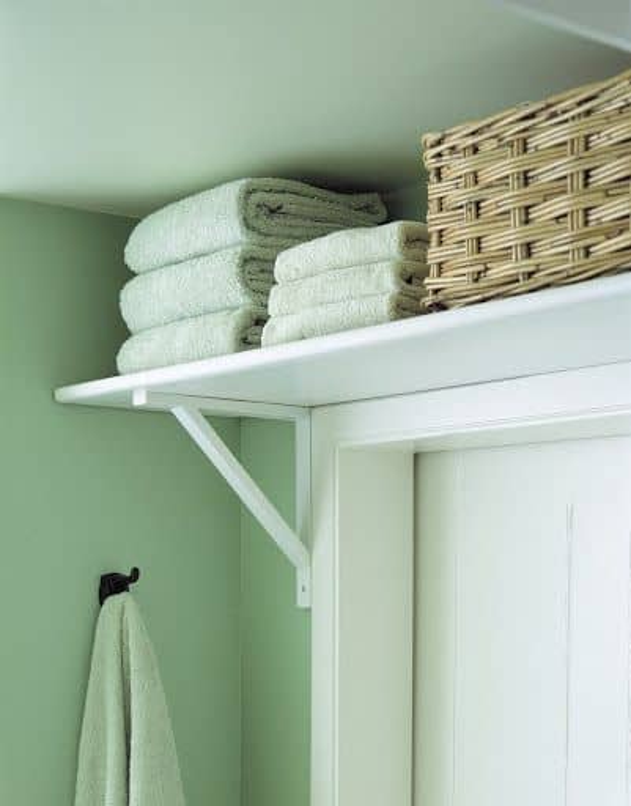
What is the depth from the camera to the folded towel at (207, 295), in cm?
213.4
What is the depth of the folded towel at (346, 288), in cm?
185.8
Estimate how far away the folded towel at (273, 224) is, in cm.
212.9
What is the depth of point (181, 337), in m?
2.129
